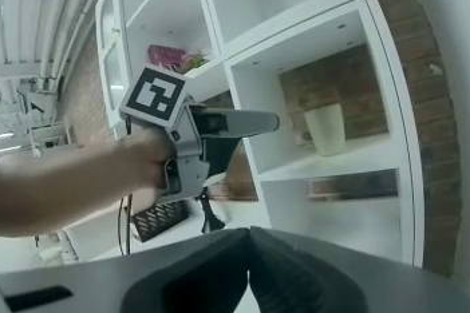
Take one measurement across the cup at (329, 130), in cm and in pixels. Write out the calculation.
Actual size ≈ 6.5 cm
Edge pixels: (310, 136), (342, 127)
Size in pixels = √((342 − 310)² + (136 − 127)²) = 33 px
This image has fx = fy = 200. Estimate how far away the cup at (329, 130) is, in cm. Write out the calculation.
Distance from the camera = focal length × actual size / size in pixels = 200 × 6.5 / 33 = 39.4 cm
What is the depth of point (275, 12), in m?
0.557
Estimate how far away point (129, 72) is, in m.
0.629
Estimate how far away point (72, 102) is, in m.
2.345
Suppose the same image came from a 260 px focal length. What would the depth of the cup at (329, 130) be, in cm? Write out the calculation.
Distance from the camera = focal length × actual size / size in pixels = 260 × 6.5 / 33 = 51.2 cm
